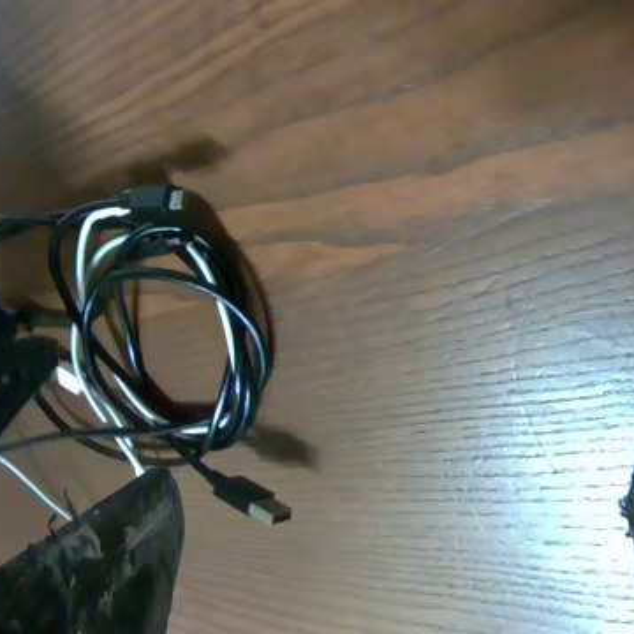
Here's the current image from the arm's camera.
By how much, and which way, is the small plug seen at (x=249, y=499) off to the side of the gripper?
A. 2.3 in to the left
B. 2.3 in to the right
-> A
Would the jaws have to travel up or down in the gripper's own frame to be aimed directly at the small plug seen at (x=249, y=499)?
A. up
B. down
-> B
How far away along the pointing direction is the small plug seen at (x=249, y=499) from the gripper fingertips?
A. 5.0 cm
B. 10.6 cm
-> B
